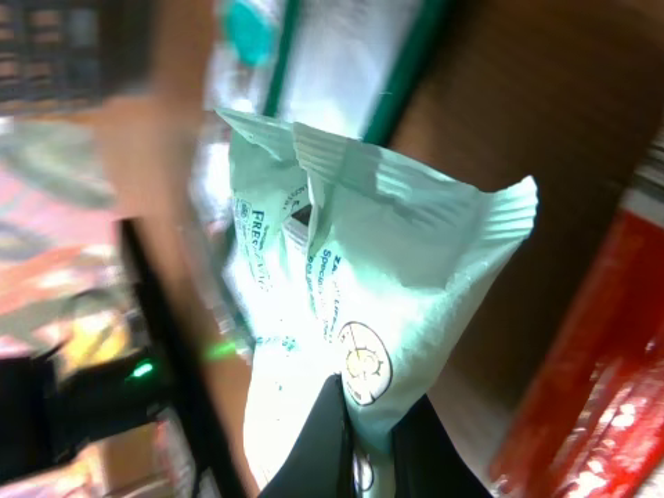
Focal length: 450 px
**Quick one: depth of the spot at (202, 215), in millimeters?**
308 mm, roughly.

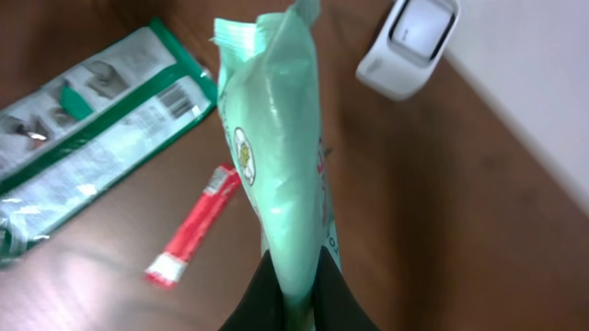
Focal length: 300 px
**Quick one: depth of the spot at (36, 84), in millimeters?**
340 mm, roughly.

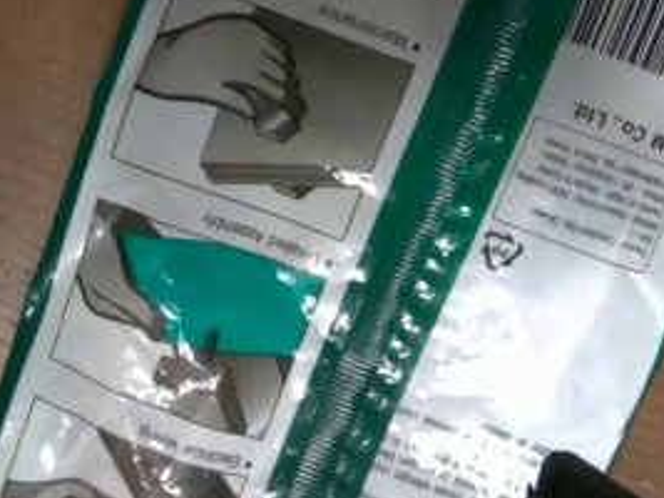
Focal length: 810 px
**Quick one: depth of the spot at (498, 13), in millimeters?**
159 mm, roughly.

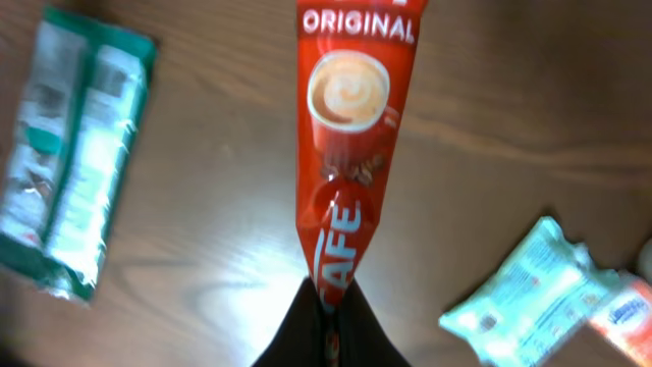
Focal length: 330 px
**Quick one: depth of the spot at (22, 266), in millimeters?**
381 mm, roughly.

